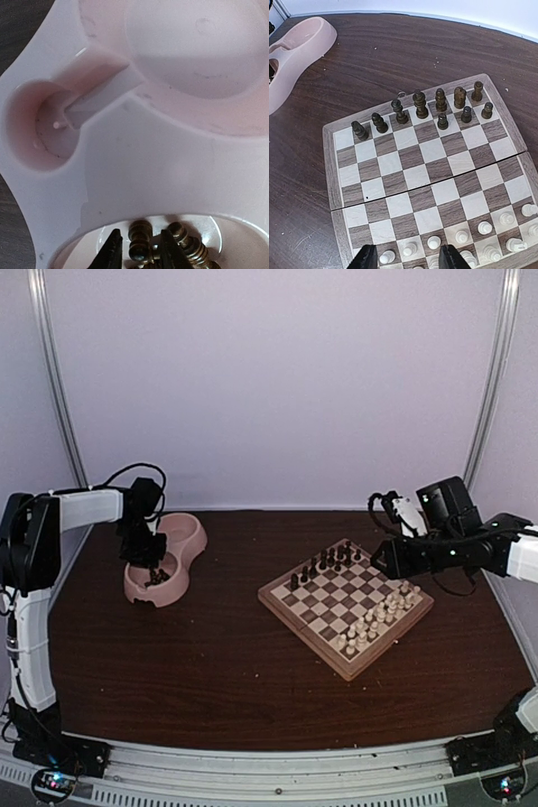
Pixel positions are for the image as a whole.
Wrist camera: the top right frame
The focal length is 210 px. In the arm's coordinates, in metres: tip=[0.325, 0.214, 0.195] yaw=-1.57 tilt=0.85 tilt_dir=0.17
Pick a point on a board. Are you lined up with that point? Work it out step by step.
Board: at (329, 158)
Where the gripper would land if it went straight down: (432, 241)
Error right in the image ≈ -0.151 m
Error up in the image ≈ 0.119 m
Image right, in the arm's axes = (cos(yaw), sin(yaw)) = (cos(-1.57), sin(-1.57)) = (0.001, -1.000)
Image up, in the arm's axes = (-sin(yaw), cos(yaw)) = (1.000, 0.001)
Move = error right * image right + error up * image up = -0.151 * (0.001, -1.000) + 0.119 * (1.000, 0.001) = (0.119, 0.151) m
New position = tip + move = (0.325, 0.214) + (0.119, 0.151) = (0.444, 0.365) m
Distance to move = sqrt(0.119^2 + 0.151^2) = 0.192 m
Lined up (within 0.02 m)? 0.192 >= 0.02, so no
